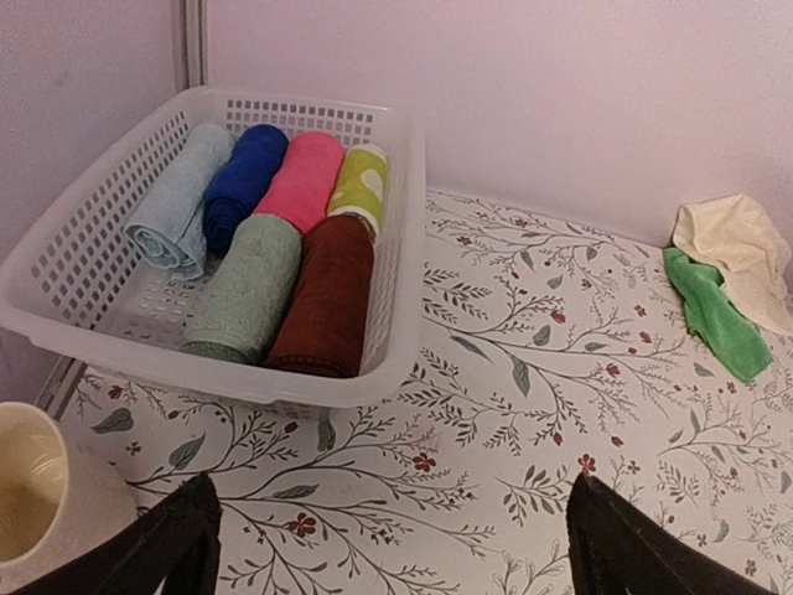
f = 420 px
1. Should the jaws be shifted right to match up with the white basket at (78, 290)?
no
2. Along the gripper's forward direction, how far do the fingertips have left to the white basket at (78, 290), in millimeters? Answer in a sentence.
The axial distance from the jaws to the white basket at (78, 290) is 166 mm.
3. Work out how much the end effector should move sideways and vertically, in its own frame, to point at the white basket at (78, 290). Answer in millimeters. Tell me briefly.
Shift 233 mm left and 21 mm down.
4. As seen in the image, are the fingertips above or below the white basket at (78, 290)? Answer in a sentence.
The fingertips appear below the white basket at (78, 290) in the image.
